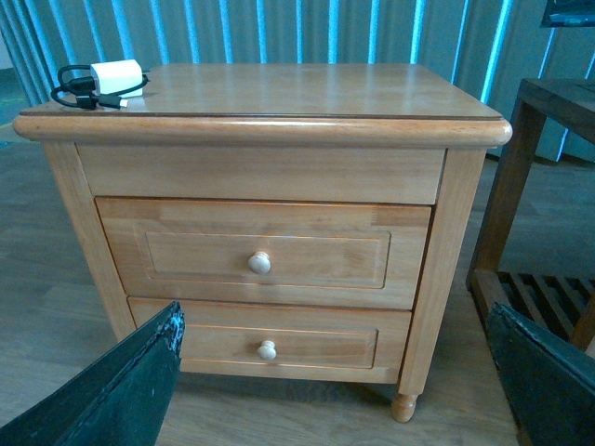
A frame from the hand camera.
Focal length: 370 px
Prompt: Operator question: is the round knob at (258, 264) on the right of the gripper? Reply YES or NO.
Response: NO

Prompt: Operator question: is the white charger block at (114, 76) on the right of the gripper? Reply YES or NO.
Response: NO

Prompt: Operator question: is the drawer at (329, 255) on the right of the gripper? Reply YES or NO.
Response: YES

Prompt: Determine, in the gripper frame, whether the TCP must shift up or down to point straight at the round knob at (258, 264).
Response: down

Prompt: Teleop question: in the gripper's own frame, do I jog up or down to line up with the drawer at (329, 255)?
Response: down

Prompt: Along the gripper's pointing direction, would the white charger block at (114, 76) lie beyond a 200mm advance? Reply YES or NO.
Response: YES

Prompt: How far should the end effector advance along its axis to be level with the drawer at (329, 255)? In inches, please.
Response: approximately 10.9in

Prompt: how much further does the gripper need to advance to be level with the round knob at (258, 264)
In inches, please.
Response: approximately 10.7in

